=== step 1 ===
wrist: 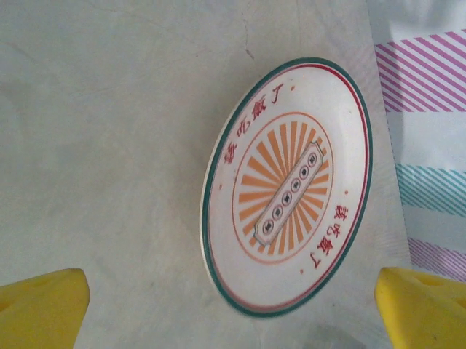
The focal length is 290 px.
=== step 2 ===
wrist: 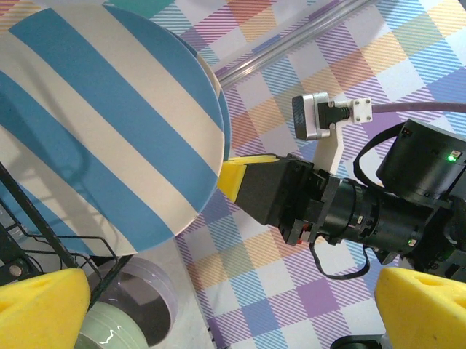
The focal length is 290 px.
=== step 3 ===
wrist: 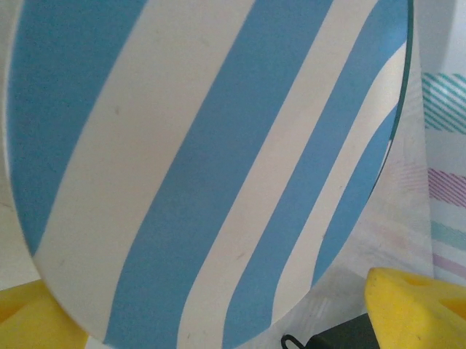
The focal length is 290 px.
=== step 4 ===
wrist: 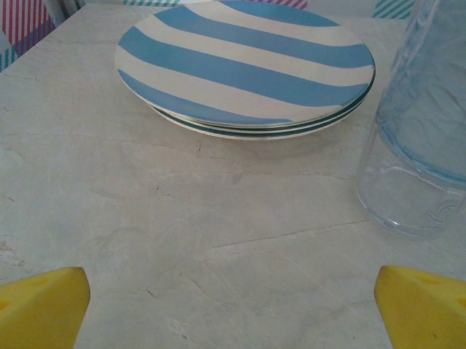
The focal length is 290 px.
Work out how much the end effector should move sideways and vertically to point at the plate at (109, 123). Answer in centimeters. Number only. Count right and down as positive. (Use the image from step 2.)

-9.8, -0.8

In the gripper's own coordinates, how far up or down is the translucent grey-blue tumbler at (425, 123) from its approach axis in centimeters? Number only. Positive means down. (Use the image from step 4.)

-4.0

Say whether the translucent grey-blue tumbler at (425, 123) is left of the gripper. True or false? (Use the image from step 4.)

False.

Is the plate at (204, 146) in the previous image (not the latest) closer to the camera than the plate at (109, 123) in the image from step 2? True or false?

True.

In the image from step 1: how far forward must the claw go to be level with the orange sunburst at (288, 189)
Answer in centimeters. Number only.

14.2

